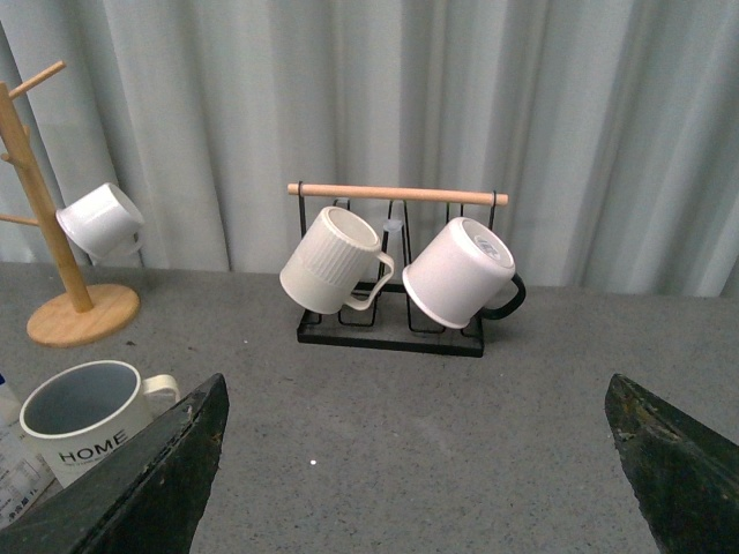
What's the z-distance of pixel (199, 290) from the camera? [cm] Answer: 66.8
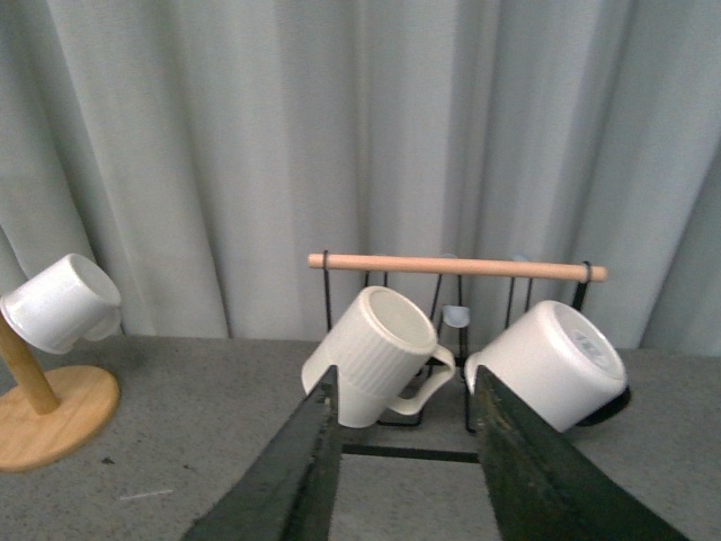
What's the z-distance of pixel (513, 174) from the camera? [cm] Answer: 47.6
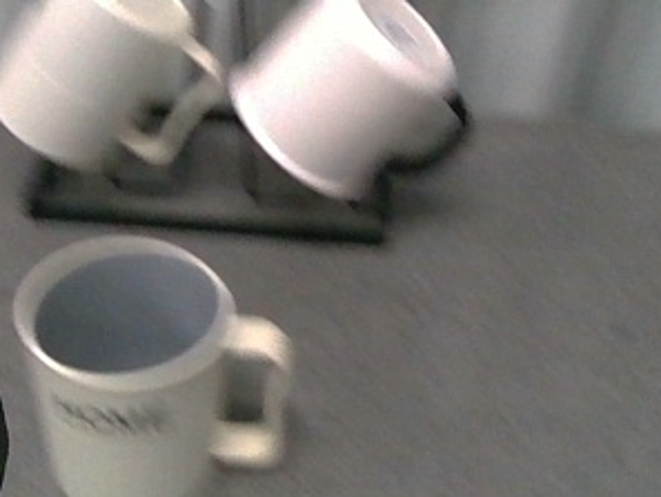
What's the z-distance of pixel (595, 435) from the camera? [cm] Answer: 45.1
